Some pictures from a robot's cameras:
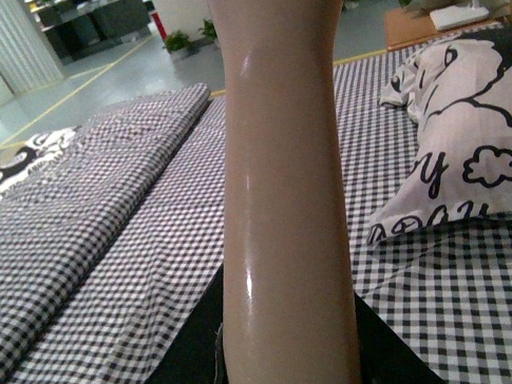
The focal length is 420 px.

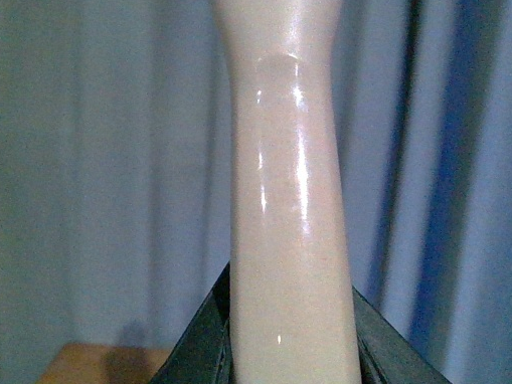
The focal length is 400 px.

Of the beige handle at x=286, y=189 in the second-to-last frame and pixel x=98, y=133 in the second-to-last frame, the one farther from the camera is pixel x=98, y=133 in the second-to-last frame.
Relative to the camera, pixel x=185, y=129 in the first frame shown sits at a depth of 1.55 metres.
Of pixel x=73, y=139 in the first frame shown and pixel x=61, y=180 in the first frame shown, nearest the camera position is pixel x=61, y=180 in the first frame shown.
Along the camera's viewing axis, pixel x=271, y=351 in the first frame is 0.07 metres out.
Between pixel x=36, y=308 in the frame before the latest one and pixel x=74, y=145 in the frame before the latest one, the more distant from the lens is pixel x=74, y=145 in the frame before the latest one.
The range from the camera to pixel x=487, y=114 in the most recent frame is 0.57 metres.
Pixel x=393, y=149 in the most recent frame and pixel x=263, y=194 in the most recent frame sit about 0.56 metres from each other.
